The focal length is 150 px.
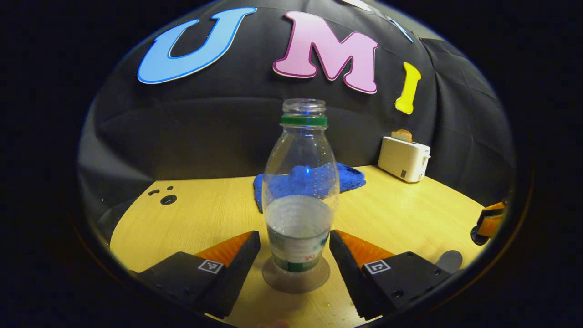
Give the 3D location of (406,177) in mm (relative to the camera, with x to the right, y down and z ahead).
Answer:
(452, 51, 439)

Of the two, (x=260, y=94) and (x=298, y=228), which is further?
(x=260, y=94)

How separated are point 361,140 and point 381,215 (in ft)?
1.121

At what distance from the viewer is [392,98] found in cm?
42.2

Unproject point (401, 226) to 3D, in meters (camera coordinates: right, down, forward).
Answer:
(0.257, 0.159, 0.240)

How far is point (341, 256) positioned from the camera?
9.9cm

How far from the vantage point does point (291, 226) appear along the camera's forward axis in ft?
0.332

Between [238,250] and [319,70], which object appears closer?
[238,250]

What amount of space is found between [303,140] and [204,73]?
0.390 m

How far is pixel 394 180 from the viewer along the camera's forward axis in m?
0.478

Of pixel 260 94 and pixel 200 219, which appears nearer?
pixel 200 219

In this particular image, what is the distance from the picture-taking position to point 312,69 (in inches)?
12.47

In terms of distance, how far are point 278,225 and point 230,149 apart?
1.182 feet

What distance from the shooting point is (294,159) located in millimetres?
93

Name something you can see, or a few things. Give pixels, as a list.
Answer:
- round coaster [296, 279]
- clear water bottle [300, 191]

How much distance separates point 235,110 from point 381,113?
1.728 ft

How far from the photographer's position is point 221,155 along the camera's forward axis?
15.87 inches

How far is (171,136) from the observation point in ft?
1.060
